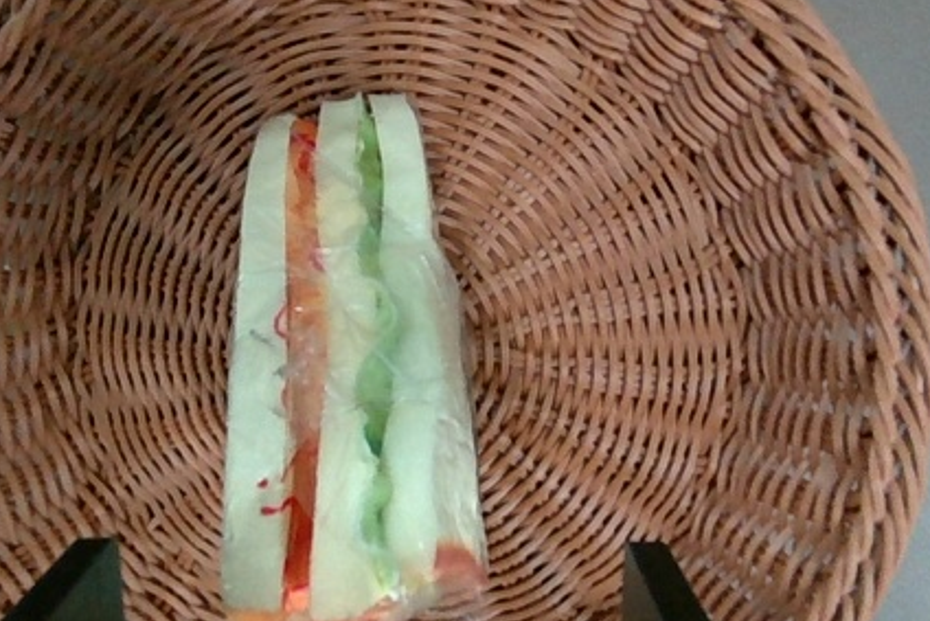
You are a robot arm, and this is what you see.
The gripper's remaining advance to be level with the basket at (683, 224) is 104 mm.
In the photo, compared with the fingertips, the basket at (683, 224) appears higher.
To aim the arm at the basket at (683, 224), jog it 86 mm right and 53 mm up.
